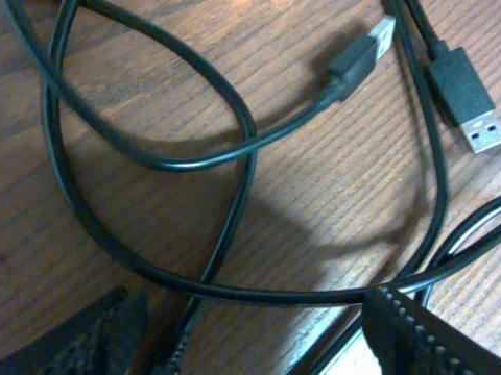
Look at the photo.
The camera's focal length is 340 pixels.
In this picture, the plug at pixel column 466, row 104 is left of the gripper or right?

right

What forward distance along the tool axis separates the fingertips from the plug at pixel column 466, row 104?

5.9 cm

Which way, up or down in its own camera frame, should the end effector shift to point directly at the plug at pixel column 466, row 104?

up

